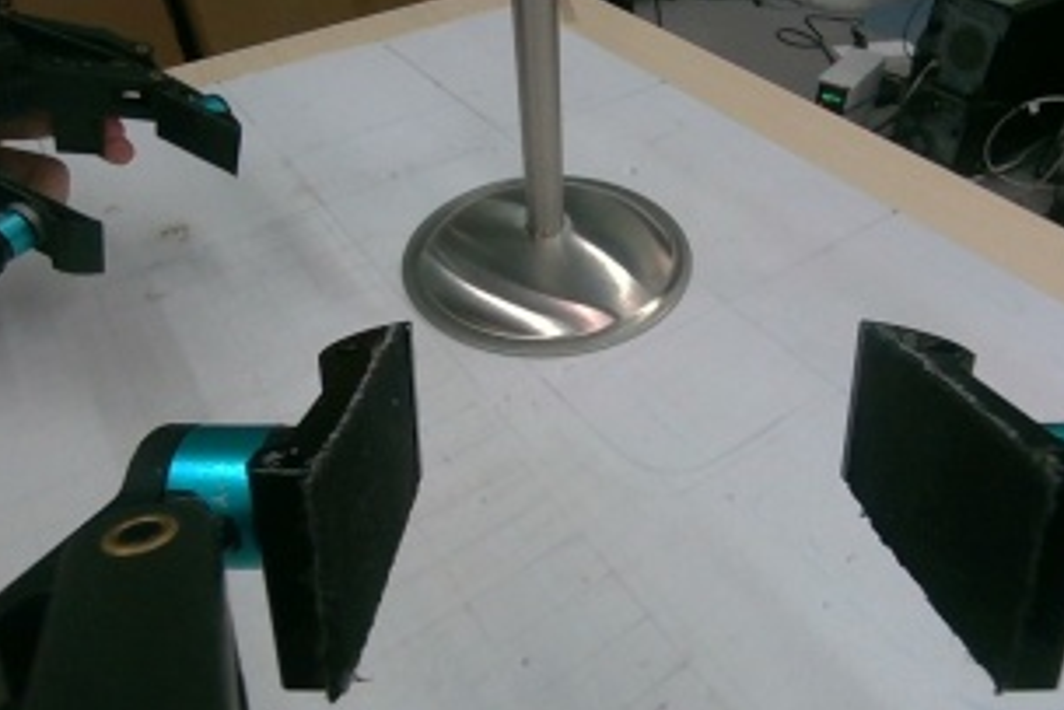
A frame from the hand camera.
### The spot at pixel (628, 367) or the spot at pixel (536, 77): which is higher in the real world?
The spot at pixel (536, 77)

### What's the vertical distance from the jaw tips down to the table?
16.2 cm

